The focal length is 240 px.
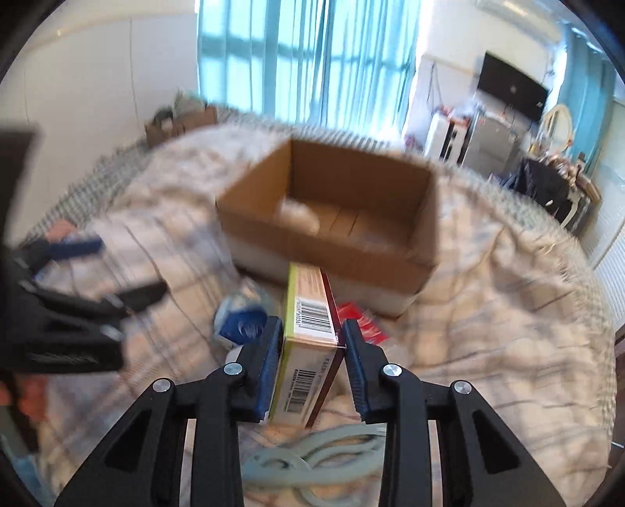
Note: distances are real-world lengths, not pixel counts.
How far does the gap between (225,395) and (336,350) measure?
0.051 meters

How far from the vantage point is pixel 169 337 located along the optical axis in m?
0.176

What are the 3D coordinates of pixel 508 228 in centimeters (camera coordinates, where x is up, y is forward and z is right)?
(6.1, 32.9, 35.8)

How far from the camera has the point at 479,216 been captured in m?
0.361

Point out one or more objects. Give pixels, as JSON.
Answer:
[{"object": "pale green cord", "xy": [313, 456]}, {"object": "red packet", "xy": [363, 324]}]

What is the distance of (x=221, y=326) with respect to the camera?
8.10 inches

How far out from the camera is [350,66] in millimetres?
1743

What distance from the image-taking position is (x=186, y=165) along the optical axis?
15.22 inches

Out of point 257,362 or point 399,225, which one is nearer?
point 257,362

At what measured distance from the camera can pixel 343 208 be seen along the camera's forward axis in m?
0.381

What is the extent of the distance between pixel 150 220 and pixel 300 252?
0.206m

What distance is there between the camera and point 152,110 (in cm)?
60.5

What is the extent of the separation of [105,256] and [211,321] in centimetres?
13.5

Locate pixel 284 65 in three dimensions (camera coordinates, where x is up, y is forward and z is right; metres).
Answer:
(1.424, 1.309, -0.207)

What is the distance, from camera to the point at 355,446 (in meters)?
0.130

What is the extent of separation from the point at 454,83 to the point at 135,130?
2.351 m

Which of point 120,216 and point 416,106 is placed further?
point 416,106

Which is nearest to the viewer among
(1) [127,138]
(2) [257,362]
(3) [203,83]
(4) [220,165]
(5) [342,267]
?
(2) [257,362]
